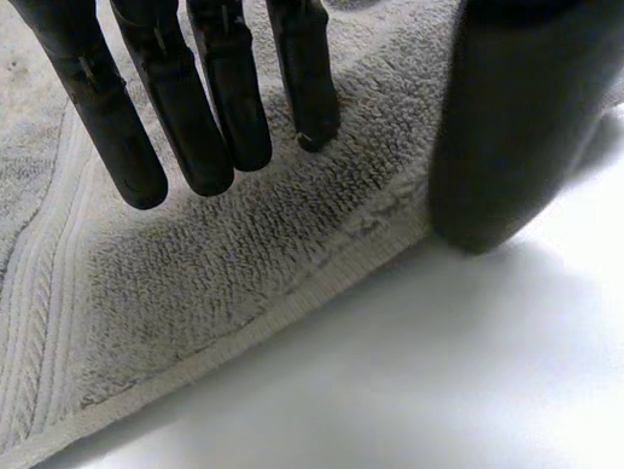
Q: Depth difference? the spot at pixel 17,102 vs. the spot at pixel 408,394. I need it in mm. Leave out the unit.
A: 446
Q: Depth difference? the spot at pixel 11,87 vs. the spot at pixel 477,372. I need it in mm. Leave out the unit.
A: 442
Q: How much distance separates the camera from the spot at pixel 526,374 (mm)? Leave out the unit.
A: 129
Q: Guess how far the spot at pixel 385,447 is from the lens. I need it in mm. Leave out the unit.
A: 128
